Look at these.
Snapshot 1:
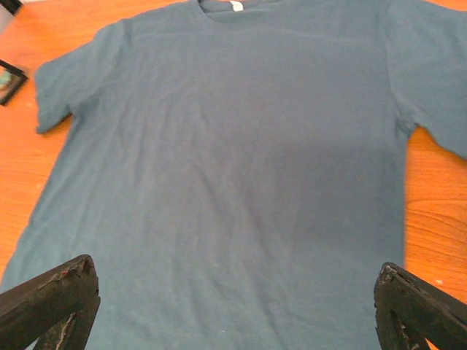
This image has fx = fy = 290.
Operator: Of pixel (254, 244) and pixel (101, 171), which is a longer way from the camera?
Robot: pixel (101, 171)
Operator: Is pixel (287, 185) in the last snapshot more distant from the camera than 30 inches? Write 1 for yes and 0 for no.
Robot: 0
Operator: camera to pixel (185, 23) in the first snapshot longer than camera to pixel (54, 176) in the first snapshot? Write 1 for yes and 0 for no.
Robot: 1
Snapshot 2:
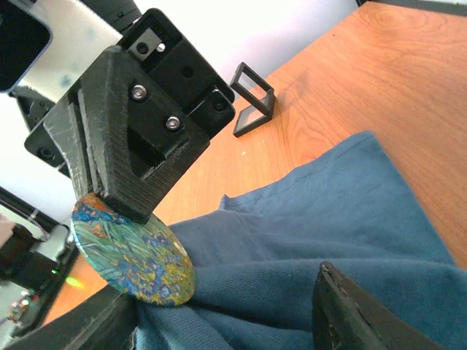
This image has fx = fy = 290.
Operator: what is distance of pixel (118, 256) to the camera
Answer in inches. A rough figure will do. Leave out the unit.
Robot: 3
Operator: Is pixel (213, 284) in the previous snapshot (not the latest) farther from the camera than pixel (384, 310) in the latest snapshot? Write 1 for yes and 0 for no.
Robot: 1
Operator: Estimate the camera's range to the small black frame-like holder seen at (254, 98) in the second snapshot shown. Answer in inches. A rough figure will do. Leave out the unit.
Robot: 16
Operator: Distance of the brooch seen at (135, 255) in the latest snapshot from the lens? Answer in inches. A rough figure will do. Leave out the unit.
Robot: 3
